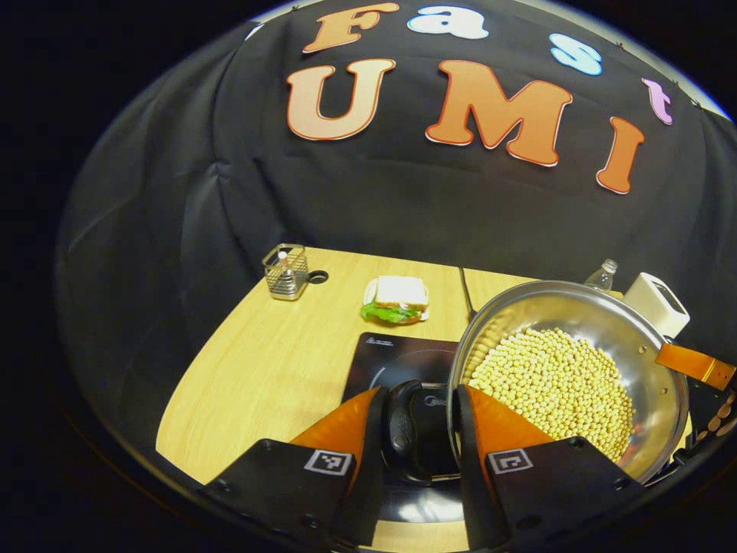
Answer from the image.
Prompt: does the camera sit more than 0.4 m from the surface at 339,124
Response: yes

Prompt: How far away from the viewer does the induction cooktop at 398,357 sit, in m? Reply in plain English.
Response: The induction cooktop at 398,357 has a depth from the camera of 0.357 m.

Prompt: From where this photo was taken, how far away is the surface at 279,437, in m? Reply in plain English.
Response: The depth of the surface at 279,437 is 0.263 m.

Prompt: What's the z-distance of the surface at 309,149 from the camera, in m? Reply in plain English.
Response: Along the camera's viewing axis, the surface at 309,149 is 0.607 m out.

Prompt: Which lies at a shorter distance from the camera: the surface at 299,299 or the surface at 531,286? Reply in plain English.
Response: Of the two, the surface at 299,299 and the surface at 531,286, the one nearest the camera is the surface at 531,286.

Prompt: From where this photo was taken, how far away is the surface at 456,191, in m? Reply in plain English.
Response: From the lens, the surface at 456,191 is about 0.597 m away.

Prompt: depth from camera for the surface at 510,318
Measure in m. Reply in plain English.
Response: Judging by eye, the surface at 510,318 is 0.206 m from the camera.

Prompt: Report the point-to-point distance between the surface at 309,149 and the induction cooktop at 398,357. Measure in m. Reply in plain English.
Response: The vector from the surface at 309,149 to the induction cooktop at 398,357 has a length of 0.647 m.

